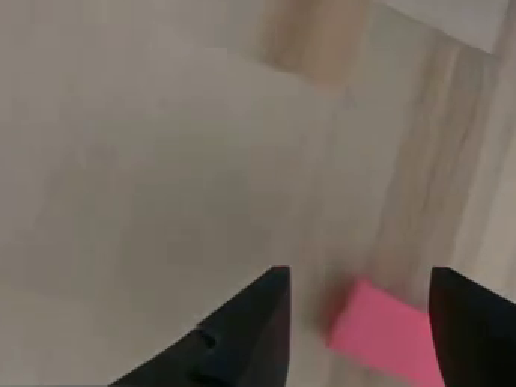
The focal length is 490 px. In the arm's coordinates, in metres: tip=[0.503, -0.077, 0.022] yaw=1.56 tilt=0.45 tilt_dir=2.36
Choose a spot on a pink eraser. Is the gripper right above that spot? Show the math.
Pink eraser: at (381, 336)
Going straight down, the gripper lands at: (334, 270)
Gap right in the picture ≈ 0.013 m
Gap up in the picture ≈ -0.019 m
Picture right, in the arm's axes = (cos(yaw), sin(yaw)) = (cos(1.56), sin(1.56)) = (0.011, 1.000)
Picture up, in the arm's axes = (-sin(yaw), cos(yaw)) = (-1.000, 0.011)
Move = gap right × picture right + gap up × picture up = 0.013 × (0.011, 1.000) + (-0.019) × (-1.000, 0.011) = (0.019, 0.013) m
Target = tip + move = (0.503, -0.077) + (0.019, 0.013) = (0.522, -0.064) m
Length of the move = √(0.019² + 0.013²) = 0.023 m
Lined up (within 0.02 m)? 0.023 ≥ 0.02, so no
